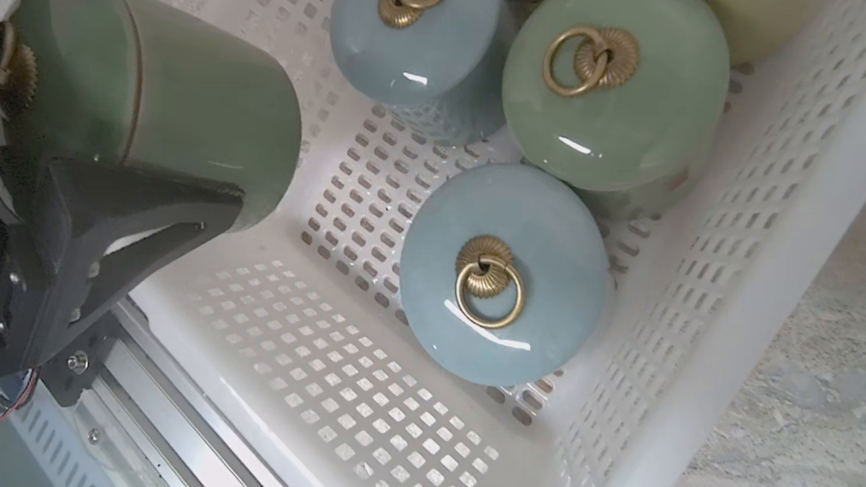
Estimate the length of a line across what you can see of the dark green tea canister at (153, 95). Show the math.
True size ~ 9.4 cm
Endpoints: (36, 79), (299, 117)
Size in the image = sqrt((299 - 36)**2 + (117 - 79)**2) = 266 px
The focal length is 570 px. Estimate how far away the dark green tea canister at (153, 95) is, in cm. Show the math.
Depth = focal length * true size / size in the image = 570 * 9.4 / 266 = 20.1 cm
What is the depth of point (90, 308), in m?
0.193
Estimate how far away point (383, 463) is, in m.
0.252
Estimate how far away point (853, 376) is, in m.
0.245
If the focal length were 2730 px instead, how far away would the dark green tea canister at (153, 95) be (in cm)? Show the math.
Depth = focal length * true size / size in the image = 2730 * 9.4 / 266 = 96.5 cm
